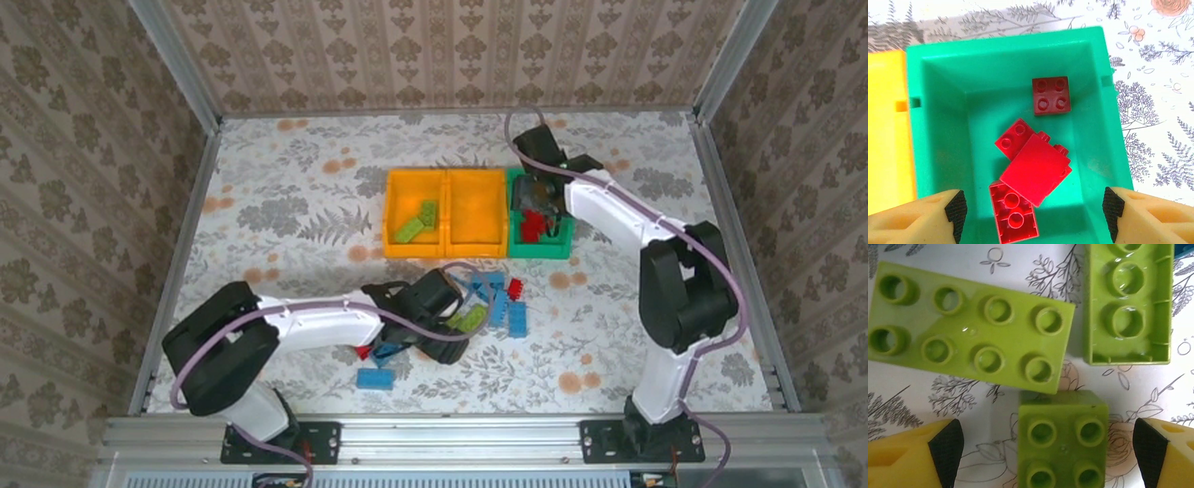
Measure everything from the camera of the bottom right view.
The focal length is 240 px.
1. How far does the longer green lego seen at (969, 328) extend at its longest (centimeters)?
6.2 centimeters.
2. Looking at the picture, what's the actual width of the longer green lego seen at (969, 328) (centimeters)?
3.0 centimeters.
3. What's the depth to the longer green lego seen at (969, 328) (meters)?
0.073 meters.
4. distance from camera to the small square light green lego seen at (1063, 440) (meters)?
0.079 meters.
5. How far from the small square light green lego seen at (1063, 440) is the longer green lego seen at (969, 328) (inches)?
1.9 inches.
